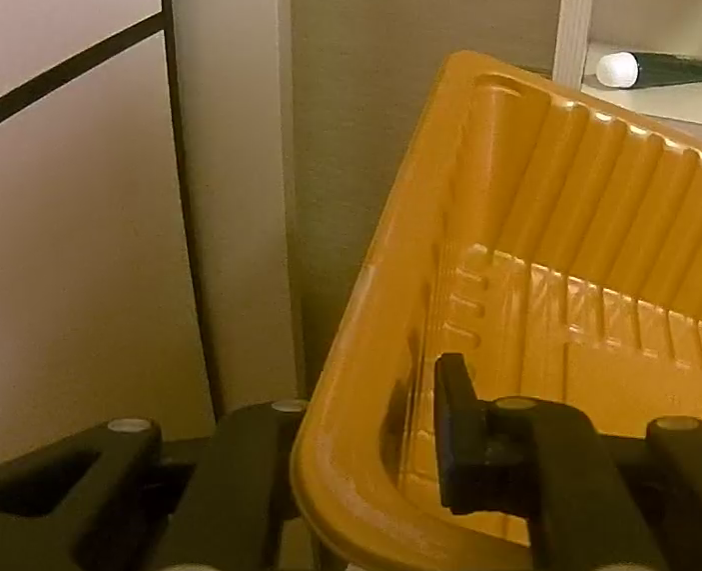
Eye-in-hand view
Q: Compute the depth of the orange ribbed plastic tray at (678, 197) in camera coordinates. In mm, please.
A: 257 mm
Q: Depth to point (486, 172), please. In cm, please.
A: 26.3 cm
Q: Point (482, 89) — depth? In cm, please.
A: 24.6 cm
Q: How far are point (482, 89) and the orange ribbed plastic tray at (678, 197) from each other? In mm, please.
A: 85 mm
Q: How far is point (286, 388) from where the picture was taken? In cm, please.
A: 52.8 cm
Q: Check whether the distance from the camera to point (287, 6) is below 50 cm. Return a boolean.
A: true
